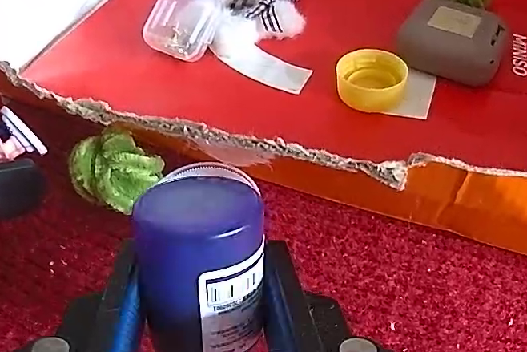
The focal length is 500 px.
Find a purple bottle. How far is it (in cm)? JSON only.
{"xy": [199, 260], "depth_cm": 9.1}
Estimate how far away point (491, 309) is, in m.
0.13
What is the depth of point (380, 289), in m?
0.15
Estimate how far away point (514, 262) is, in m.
0.14
